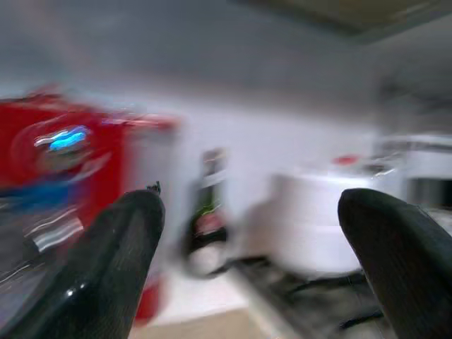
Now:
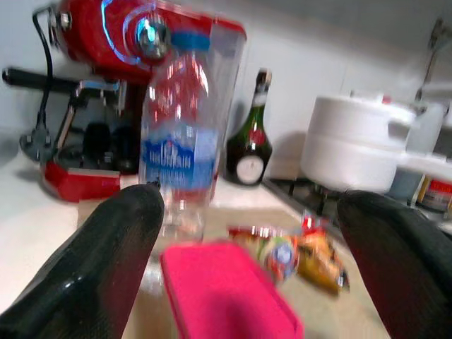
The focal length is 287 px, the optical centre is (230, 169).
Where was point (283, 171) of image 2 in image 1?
[253, 248]
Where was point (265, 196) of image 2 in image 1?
[229, 289]
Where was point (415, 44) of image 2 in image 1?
[367, 102]
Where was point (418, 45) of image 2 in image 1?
[370, 102]
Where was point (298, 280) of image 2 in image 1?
out of view
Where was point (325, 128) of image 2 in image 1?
[284, 207]
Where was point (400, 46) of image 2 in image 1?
[353, 104]
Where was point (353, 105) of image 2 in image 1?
[308, 182]
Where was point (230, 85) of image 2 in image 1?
[167, 182]
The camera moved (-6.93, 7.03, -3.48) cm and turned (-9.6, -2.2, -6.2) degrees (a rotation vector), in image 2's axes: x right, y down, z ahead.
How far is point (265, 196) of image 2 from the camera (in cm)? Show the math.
Match in image 1: (229, 289)
Lens distortion: small
With the camera's turn undone = (229, 289) rotated by (9.6, 2.2, 6.2) degrees = (230, 236)
Parallax in y = 236 - 196 = 40 px
Pixels from centre = 236 - 169 = 67 px
Depth = (focal length × move down - pixels from centre × move ahead) / parallax = (287 × 7.03 - 67 × (-3.48)) / 40 = (2017.61 - (-233.16)) / 40 = 2250.77 / 40 = 56.3 cm
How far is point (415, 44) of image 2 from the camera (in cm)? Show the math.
Match in image 1: (367, 102)
Lens distortion: small
With the camera's turn undone = (367, 102) rotated by (9.6, 2.2, 6.2) degrees = (398, 64)
Parallax in y = 64 - 44 = 20 px
Pixels from centre = 64 - 169 = -105 px
Depth = (focal length × move down - pixels from centre × move ahead) / parallax = (287 × 7.03 - (-105) × (-3.48)) / 20 = (2017.61 - 365.4) / 20 = 1652.21 / 20 = 82.6 cm
